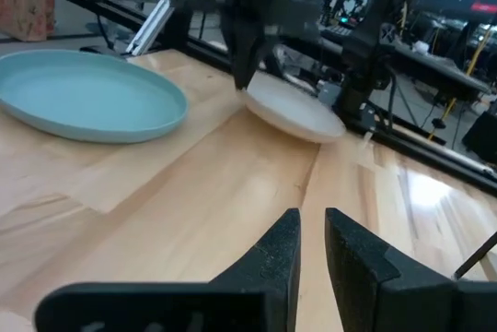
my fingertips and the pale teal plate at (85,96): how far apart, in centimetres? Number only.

34.0

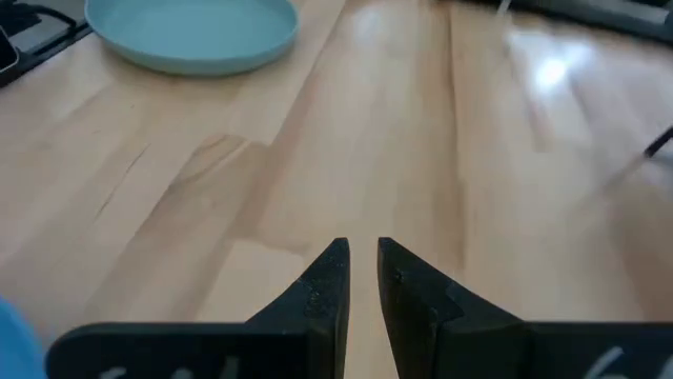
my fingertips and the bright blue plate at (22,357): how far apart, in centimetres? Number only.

12.8

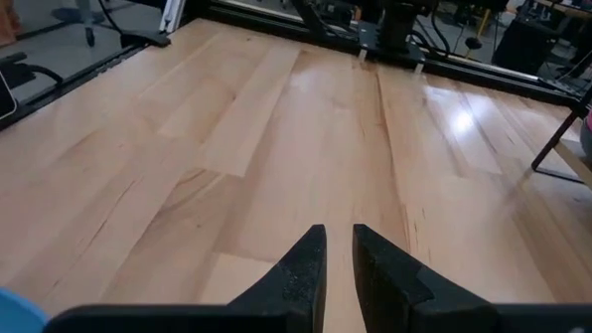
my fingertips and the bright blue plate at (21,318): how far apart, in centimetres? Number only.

14.1

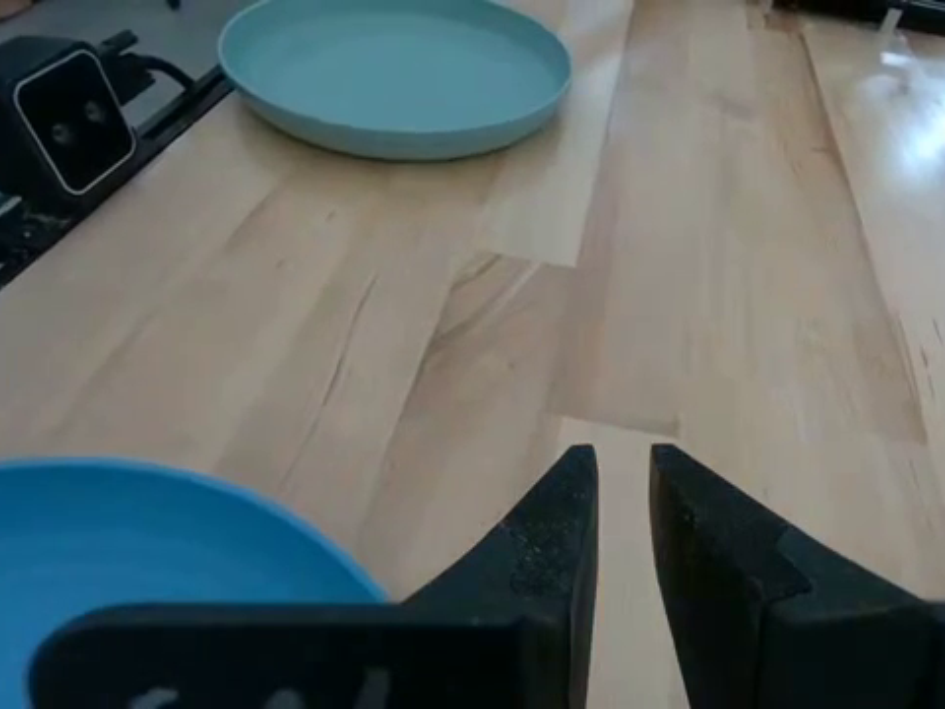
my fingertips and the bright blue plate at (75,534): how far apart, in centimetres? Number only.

13.9

